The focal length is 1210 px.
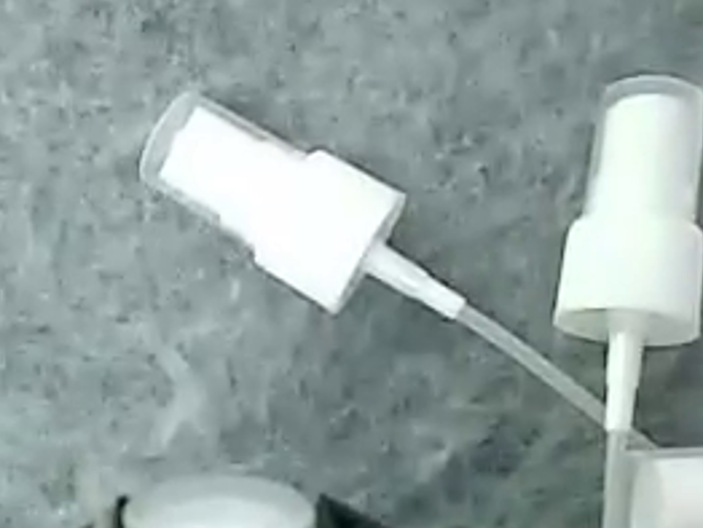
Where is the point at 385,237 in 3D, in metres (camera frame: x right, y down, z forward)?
(0.006, -0.004, 0.205)

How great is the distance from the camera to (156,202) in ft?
0.724

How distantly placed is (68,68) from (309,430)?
0.085 m

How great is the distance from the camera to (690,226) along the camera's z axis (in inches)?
7.75

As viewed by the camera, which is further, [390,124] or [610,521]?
[390,124]

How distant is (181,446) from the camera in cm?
20.3

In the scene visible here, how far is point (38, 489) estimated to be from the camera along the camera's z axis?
0.201 m

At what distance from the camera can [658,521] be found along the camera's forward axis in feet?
0.587

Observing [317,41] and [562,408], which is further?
[317,41]

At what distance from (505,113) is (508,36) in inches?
0.63

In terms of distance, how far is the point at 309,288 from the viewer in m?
0.203

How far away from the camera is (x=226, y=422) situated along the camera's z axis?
0.205m

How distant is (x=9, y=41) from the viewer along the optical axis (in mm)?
234

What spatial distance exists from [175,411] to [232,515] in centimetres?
7.7

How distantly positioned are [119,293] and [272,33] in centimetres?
5.8

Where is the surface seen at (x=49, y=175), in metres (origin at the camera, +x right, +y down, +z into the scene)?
(-0.056, -0.016, 0.223)

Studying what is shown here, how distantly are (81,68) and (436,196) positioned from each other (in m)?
0.072

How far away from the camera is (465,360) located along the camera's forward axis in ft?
0.683

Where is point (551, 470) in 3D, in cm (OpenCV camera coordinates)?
(3.3, 3.4, 20.0)

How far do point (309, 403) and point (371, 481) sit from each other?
0.017m

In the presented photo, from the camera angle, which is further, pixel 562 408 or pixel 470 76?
pixel 470 76
